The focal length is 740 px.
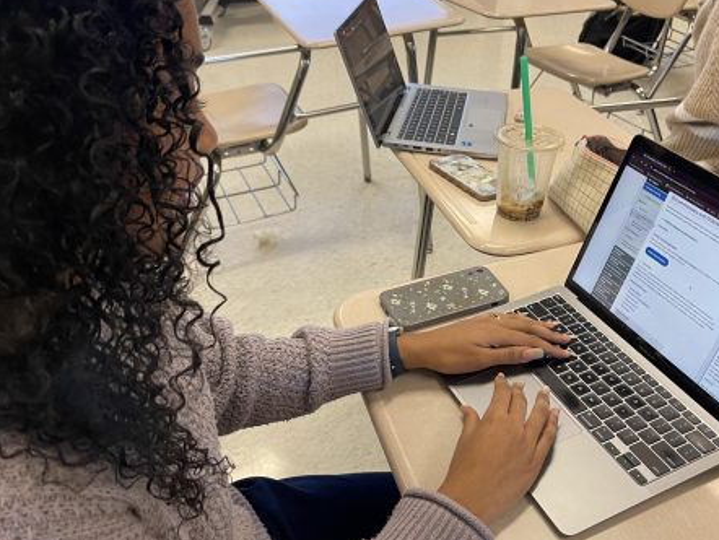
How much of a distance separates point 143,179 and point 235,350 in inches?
16.6

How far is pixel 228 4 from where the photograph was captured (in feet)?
15.5

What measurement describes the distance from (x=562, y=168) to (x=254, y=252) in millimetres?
1420

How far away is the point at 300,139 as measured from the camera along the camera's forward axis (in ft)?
10.6

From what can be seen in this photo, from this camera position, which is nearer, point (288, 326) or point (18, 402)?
point (18, 402)

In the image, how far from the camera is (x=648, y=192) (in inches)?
34.5

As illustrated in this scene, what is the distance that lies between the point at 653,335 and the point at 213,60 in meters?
1.86

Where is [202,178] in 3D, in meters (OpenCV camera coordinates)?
(-0.14, -0.08, 0.67)

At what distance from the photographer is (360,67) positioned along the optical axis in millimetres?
1585

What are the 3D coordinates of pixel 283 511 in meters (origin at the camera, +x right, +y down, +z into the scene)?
(-0.10, 0.32, 1.00)

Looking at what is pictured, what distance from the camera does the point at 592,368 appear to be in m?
0.86

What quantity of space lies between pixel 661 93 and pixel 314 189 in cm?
188

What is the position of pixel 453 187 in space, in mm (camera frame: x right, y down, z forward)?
(173, -152, 1365)

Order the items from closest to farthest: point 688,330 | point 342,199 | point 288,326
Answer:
point 688,330 → point 288,326 → point 342,199

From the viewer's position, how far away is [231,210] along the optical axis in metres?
2.73

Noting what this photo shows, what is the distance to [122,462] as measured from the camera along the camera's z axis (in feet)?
1.84

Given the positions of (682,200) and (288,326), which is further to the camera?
(288,326)

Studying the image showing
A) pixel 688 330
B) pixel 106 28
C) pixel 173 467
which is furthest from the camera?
pixel 688 330

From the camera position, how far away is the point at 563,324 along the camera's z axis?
94 centimetres

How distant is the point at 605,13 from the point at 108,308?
125 inches

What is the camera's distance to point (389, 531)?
2.33 feet

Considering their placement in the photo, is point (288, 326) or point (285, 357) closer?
point (285, 357)

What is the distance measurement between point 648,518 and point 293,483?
513 mm
